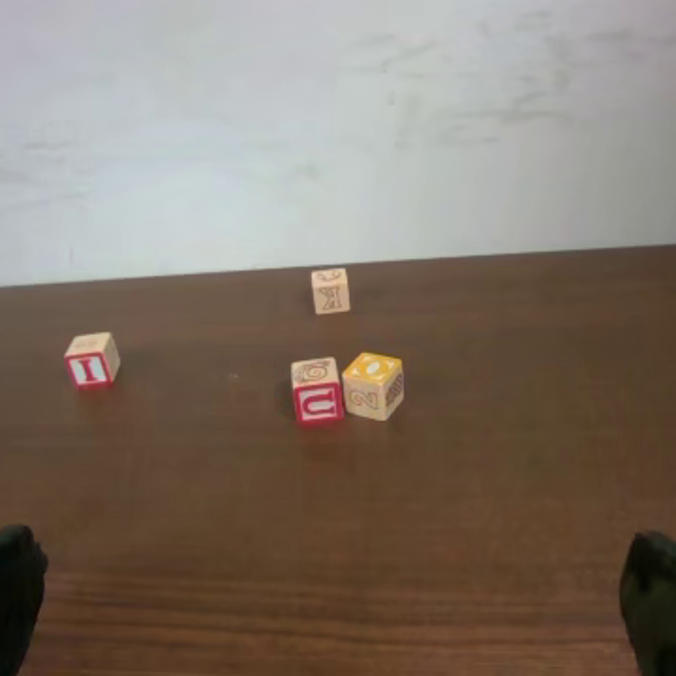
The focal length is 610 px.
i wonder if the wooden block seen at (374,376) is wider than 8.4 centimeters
No

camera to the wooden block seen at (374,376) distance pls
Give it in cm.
About 39.1 centimeters

